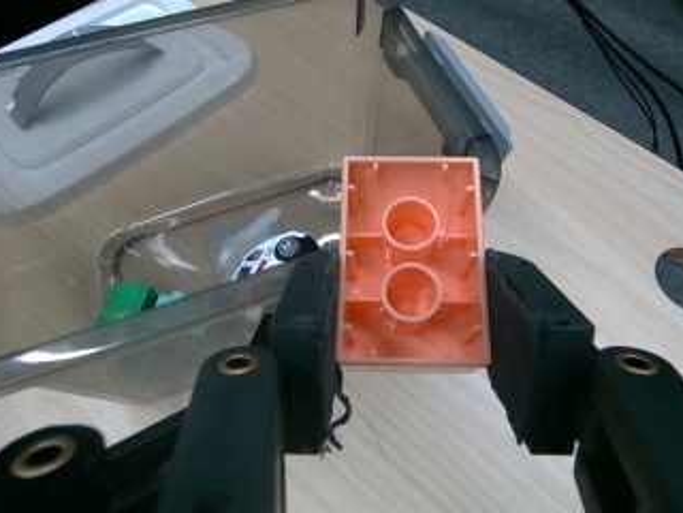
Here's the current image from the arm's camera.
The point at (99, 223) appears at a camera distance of 33.1 cm.
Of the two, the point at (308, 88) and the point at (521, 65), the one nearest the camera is the point at (308, 88).
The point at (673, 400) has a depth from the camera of 5.8 cm.
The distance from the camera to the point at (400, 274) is 9.8 cm.
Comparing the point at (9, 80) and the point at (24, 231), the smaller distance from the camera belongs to the point at (9, 80).
